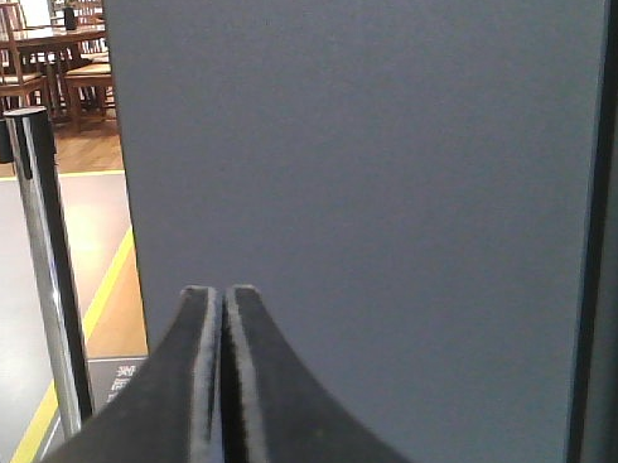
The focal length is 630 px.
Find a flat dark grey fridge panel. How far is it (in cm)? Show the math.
Location: (361, 85)
Endpoints: (130, 196), (588, 196)
Size in pixels = 588 − 130 = 458 px
Real size ≈ 35.5 cm
Distance = focal length × real size / size in pixels = 630 × 35.5 / 458 = 48.8 cm
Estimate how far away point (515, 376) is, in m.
0.537
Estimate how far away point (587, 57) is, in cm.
44.9
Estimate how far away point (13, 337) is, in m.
1.933
